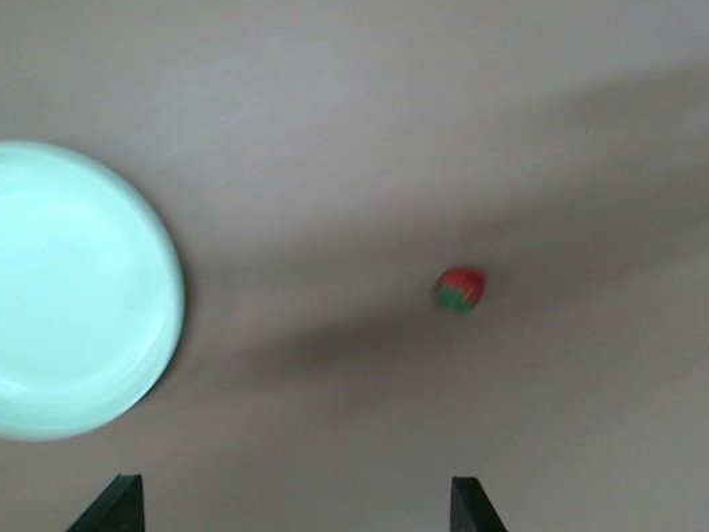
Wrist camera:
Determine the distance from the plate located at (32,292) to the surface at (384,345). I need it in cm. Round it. ~25 cm
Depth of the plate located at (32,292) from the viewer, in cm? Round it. ~35 cm
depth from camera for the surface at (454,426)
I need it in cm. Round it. ~41 cm
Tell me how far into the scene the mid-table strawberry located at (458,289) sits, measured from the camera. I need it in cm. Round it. ~37 cm
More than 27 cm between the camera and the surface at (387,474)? Yes
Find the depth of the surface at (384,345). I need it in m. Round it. ~0.39 m
